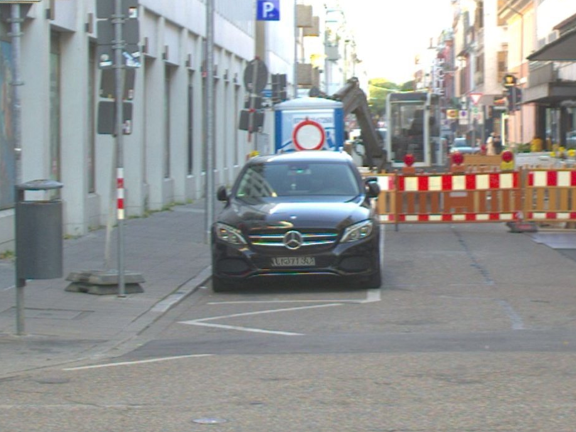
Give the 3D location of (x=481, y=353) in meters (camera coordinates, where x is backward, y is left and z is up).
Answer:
(-15.72, -1.41, -0.99)

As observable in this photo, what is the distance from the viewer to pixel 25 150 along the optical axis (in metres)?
28.3

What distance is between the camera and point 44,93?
28389 millimetres

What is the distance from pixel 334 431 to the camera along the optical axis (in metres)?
11.5

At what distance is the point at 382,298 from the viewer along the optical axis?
21.3m

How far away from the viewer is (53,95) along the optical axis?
28.4 metres

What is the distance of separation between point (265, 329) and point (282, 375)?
3.84 m

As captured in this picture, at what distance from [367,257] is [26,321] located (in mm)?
4850

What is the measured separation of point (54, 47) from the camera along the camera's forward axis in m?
28.4

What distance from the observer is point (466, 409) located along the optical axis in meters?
12.5

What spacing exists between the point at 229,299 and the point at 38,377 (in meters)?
7.47

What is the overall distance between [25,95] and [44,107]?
0.34 m

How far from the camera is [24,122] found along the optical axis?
28231mm

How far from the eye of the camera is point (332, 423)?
11.8 metres

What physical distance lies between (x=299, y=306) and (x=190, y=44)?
26.2 m

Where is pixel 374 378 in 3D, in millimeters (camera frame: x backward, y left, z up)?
(-14147, -566, -1061)

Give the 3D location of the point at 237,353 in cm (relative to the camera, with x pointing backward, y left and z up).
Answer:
(-1593, 37, -101)
